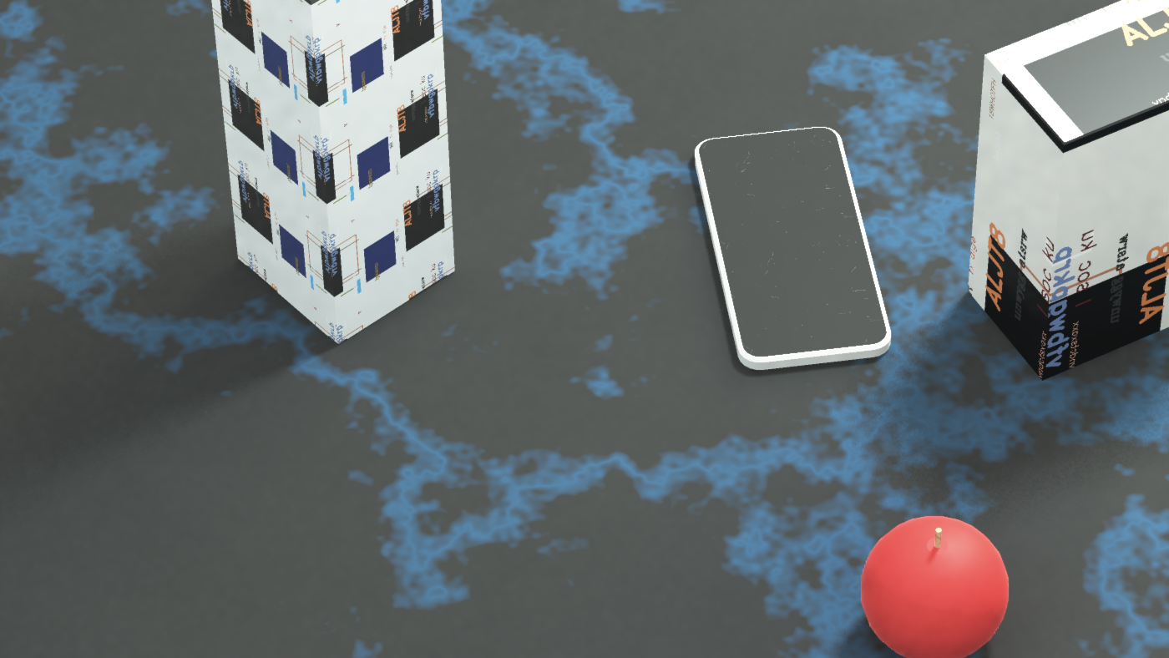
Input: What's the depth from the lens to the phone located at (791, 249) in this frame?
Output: 2.06 metres
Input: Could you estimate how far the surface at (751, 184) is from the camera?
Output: 2.09 metres
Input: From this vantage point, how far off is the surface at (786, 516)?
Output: 1.96 metres
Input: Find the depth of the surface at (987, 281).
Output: 2.03 metres
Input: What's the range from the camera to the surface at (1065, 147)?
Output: 1.91 metres
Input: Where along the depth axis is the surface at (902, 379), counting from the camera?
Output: 2.02 metres
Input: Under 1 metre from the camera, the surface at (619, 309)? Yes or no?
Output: no
